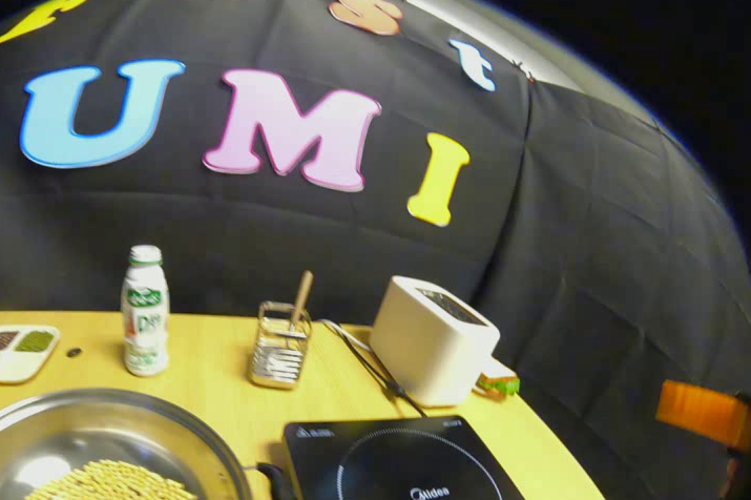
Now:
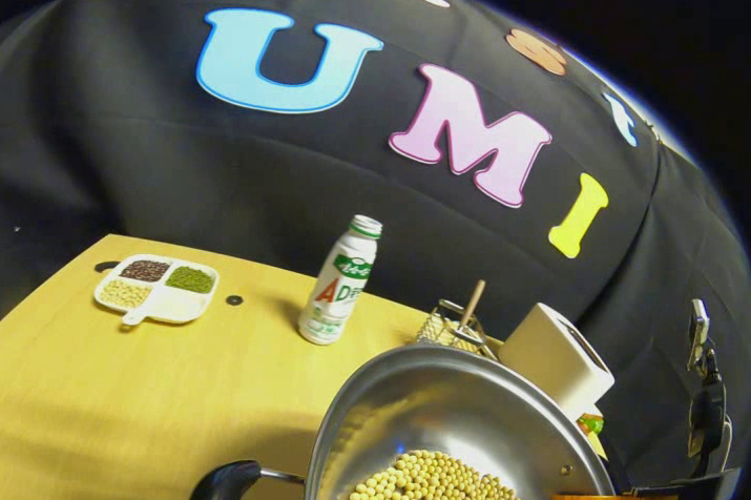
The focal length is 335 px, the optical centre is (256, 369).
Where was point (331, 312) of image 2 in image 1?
[140, 344]
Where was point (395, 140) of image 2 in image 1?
[209, 158]
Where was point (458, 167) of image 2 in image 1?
[281, 167]
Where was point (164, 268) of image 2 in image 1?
[14, 335]
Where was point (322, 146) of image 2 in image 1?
[140, 186]
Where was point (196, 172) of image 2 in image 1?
[38, 239]
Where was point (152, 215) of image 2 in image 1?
[11, 288]
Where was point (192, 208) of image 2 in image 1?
[42, 273]
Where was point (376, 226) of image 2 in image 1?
[154, 252]
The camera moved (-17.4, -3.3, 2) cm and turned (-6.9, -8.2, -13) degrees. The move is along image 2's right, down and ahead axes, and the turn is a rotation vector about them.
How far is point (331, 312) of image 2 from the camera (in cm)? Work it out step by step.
In image 1: (140, 344)
Lens distortion: too large to triangulate
Depth by eye ≈ 42.8 cm
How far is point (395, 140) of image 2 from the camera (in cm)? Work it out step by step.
In image 1: (209, 158)
Lens distortion: too large to triangulate
Depth by eye ≈ 46.2 cm
